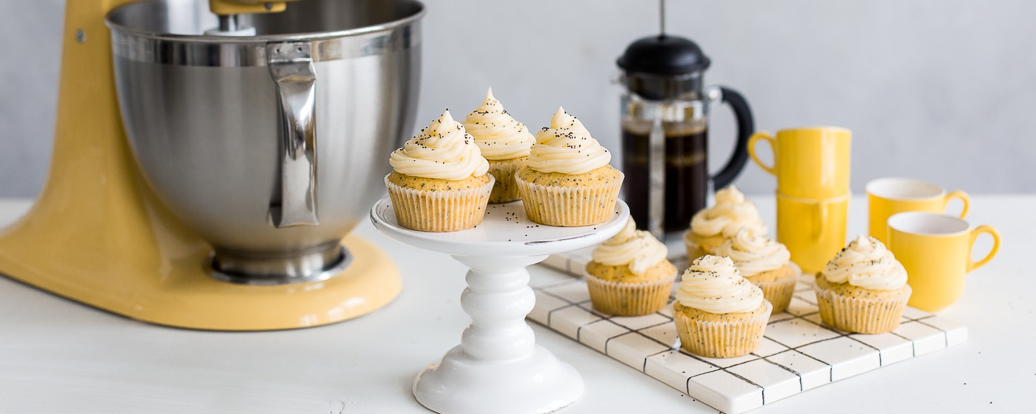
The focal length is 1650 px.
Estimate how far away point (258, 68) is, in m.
1.203
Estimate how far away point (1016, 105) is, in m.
1.960
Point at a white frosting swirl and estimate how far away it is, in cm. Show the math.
Pixel: (440, 152)
Endpoints: (388, 158), (480, 151)
Span in pixels = √((480 - 388)² + (158 - 151)²) = 92 px
Physical span ≈ 6.0 cm
Depth = focal length · physical span / span in pixels = 1650 · 6.0 / 92 = 107.6 cm
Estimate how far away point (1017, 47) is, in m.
1.913
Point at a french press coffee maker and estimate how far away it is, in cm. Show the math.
Pixel: (671, 132)
Endpoints: (663, 26), (673, 231)
Span in pixels = √((673 - 663)² + (231 - 26)²) = 205 px
Physical span ≈ 18.1 cm
Depth = focal length · physical span / span in pixels = 1650 · 18.1 / 205 = 145.7 cm
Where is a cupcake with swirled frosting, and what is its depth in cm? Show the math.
Pixel: (439, 179)
Endpoints: (434, 231), (447, 111)
Span in pixels = √((447 - 434)² + (231 - 111)²) = 121 px
Physical span ≈ 7.9 cm
Depth = focal length · physical span / span in pixels = 1650 · 7.9 / 121 = 107.7 cm
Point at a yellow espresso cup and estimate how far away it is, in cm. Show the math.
Pixel: (935, 255)
Endpoints: (914, 211), (957, 298)
Span in pixels = √((957 - 914)² + (298 - 211)²) = 97 px
Physical span ≈ 7.5 cm
Depth = focal length · physical span / span in pixels = 1650 · 7.5 / 97 = 127.6 cm
